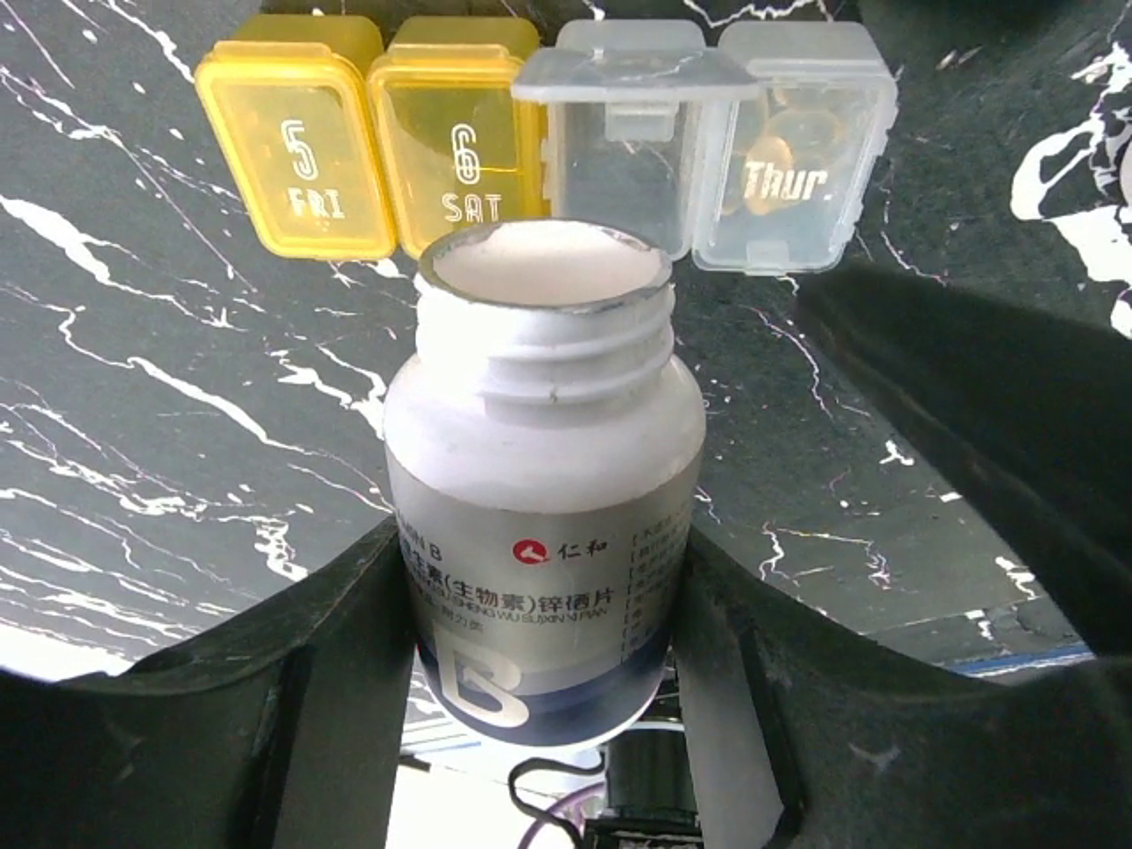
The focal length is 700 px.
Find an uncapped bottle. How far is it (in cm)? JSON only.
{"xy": [540, 513], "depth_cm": 9.3}
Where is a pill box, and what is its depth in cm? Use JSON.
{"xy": [531, 151], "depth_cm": 12.1}
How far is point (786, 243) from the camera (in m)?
0.13
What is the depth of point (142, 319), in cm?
19.8
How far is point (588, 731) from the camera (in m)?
0.12
